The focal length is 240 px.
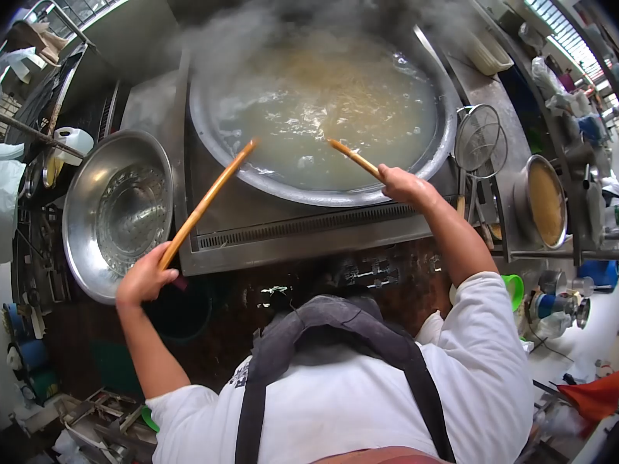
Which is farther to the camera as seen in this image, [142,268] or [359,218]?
[359,218]

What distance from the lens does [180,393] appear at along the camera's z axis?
0.889 feet

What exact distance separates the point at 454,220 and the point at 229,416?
1.490ft

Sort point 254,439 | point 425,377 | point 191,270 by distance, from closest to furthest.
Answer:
point 254,439 → point 425,377 → point 191,270

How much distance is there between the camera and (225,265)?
2.314 ft

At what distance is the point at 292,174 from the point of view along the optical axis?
2.130ft

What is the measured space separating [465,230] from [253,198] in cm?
68.2

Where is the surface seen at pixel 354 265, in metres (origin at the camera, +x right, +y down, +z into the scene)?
(0.282, 0.210, 1.484)

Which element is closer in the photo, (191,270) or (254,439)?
(254,439)

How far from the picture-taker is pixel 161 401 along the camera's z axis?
10.09 inches

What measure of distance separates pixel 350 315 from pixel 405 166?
0.508 m

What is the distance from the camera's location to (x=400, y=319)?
4.992ft

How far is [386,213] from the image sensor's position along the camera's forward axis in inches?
28.80

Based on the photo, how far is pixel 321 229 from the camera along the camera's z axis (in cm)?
73.7

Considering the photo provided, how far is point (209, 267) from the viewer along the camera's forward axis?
693 mm

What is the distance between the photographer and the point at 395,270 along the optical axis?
1513 mm

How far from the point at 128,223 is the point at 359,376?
97.8 cm

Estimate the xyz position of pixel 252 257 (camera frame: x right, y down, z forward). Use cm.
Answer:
(-17.4, 7.8, 71.2)

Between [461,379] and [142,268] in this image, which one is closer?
[461,379]

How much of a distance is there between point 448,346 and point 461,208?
1.907 ft

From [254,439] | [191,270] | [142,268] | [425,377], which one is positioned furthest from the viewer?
[191,270]

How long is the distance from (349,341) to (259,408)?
149 millimetres

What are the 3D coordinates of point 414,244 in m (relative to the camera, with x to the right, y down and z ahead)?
(0.719, 0.085, 1.530)
